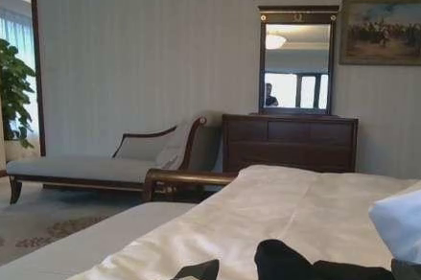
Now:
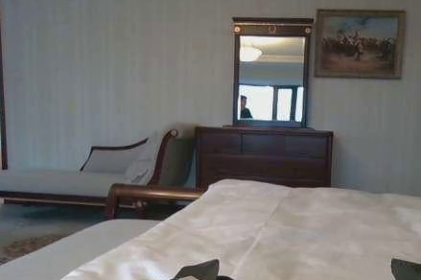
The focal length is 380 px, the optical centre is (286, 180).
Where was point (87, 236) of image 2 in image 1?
[129, 217]
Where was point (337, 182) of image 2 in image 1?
[361, 168]
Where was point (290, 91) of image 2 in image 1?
[314, 79]
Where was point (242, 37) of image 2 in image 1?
[267, 26]
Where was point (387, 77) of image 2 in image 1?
[414, 63]
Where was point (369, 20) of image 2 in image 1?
[396, 6]
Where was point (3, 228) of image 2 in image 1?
[44, 211]
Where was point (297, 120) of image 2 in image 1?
[322, 107]
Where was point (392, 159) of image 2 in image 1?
[417, 146]
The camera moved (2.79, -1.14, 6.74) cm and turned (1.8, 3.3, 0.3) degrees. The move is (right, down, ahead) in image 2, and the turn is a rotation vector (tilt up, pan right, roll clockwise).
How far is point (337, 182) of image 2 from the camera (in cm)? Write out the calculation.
Match in image 1: (361, 168)
Lens distortion: small
With the camera's turn undone = (361, 168) rotated by (-1.8, -3.3, -0.3) degrees = (338, 180)
Shift in y = 180 - 182 = -2 px, too small to triangulate
Depth ≈ 361.1 cm
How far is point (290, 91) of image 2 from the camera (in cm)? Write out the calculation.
Match in image 1: (314, 79)
Lens distortion: small
With the camera's turn undone = (314, 79) rotated by (-1.8, -3.3, -0.3) degrees = (291, 92)
Shift in x = 291 - 290 = 1 px, too small to triangulate
Depth ≈ 351.0 cm
